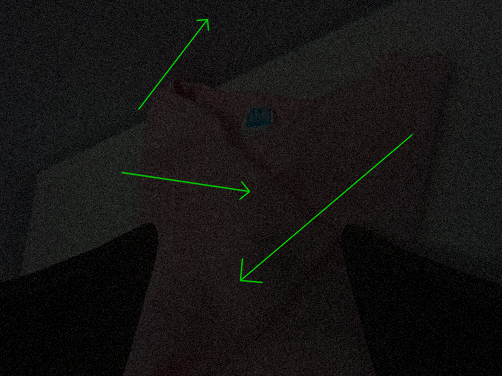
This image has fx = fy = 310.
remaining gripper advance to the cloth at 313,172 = 3.3 cm.
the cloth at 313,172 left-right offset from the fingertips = 3.9 cm right.
